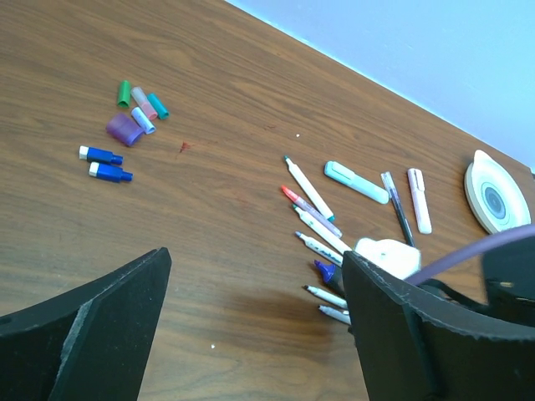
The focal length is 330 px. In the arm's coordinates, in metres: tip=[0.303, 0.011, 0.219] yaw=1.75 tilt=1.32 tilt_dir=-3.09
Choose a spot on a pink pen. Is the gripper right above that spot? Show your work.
Pink pen: pixel (288, 192)
Spot straight below the gripper: (168, 310)
Error right in the picture ~ 0.134 m
Error up in the picture ~ 0.156 m
Picture right, in the arm's axes = (cos(yaw), sin(yaw)) = (cos(1.75), sin(1.75)) = (-0.178, 0.984)
Picture up, in the arm's axes = (-sin(yaw), cos(yaw)) = (-0.984, -0.178)
Move = error right * picture right + error up * picture up = 0.134 * (-0.178, 0.984) + 0.156 * (-0.984, -0.178) = (-0.177, 0.104) m
Goal = tip + move = (0.303, 0.011) + (-0.177, 0.104) = (0.126, 0.115) m
Length of the move = sqrt((-0.177)**2 + 0.104**2) = 0.205 m
Lined up (within 0.02 m)? 0.205 >= 0.02, so no
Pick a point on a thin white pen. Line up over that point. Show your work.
Thin white pen: pixel (294, 169)
Spot straight below the gripper: (168, 310)
Error right in the picture ~ 0.143 m
Error up in the picture ~ 0.194 m
Picture right, in the arm's axes = (cos(yaw), sin(yaw)) = (cos(1.75), sin(1.75)) = (-0.178, 0.984)
Picture up, in the arm's axes = (-sin(yaw), cos(yaw)) = (-0.984, -0.178)
Move = error right * picture right + error up * picture up = 0.143 * (-0.178, 0.984) + 0.194 * (-0.984, -0.178) = (-0.216, 0.106) m
Goal = tip + move = (0.303, 0.011) + (-0.216, 0.106) = (0.087, 0.117) m
Length of the move = sqrt((-0.216)**2 + 0.106**2) = 0.241 m
Lined up before the move (within 0.02 m)? 0.241 >= 0.02, so no
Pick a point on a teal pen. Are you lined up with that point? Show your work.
Teal pen: pixel (335, 170)
Spot straight below the gripper: (168, 310)
Error right in the picture ~ 0.209 m
Error up in the picture ~ 0.205 m
Picture right, in the arm's axes = (cos(yaw), sin(yaw)) = (cos(1.75), sin(1.75)) = (-0.178, 0.984)
Picture up, in the arm's axes = (-sin(yaw), cos(yaw)) = (-0.984, -0.178)
Move = error right * picture right + error up * picture up = 0.209 * (-0.178, 0.984) + 0.205 * (-0.984, -0.178) = (-0.239, 0.169) m
Goal = tip + move = (0.303, 0.011) + (-0.239, 0.169) = (0.064, 0.180) m
Length of the move = sqrt((-0.239)**2 + 0.169**2) = 0.293 m
Lined up (within 0.02 m)? 0.293 >= 0.02, so no
